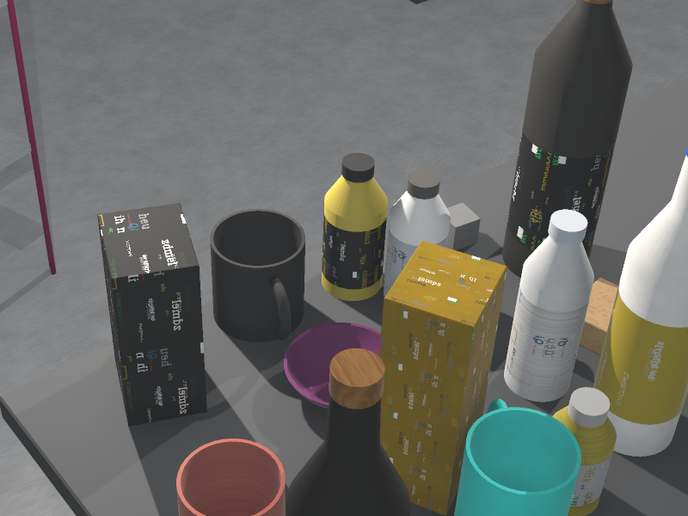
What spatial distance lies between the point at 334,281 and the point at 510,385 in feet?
0.658

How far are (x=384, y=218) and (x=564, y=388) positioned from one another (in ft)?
0.747

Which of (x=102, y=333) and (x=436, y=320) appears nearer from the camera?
(x=436, y=320)

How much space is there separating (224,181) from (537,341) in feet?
4.885

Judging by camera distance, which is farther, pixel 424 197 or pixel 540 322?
pixel 424 197

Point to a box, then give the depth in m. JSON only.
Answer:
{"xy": [437, 365], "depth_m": 0.828}

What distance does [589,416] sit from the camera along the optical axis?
867 millimetres

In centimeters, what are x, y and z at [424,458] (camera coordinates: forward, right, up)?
(89.3, 6.3, -15.6)

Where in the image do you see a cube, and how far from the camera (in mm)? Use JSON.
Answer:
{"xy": [463, 227], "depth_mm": 1173}

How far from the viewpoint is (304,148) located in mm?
2500

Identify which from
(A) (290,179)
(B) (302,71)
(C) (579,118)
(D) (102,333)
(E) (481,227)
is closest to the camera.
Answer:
(C) (579,118)

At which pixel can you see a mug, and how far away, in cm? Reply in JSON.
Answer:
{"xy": [518, 464], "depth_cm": 92.0}

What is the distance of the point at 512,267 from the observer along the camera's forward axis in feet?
3.813

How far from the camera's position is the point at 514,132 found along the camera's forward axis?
2583 millimetres

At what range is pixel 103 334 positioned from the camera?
79.66 inches

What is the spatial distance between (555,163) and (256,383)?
0.341 meters

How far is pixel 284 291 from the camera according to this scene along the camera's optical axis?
3.316ft

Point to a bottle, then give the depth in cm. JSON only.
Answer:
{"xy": [354, 231], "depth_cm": 106.7}

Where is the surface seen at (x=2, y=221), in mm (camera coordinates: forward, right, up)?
(2260, -674, 72)

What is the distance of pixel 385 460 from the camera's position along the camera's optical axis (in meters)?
0.670

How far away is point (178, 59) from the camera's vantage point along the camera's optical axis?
2.774m
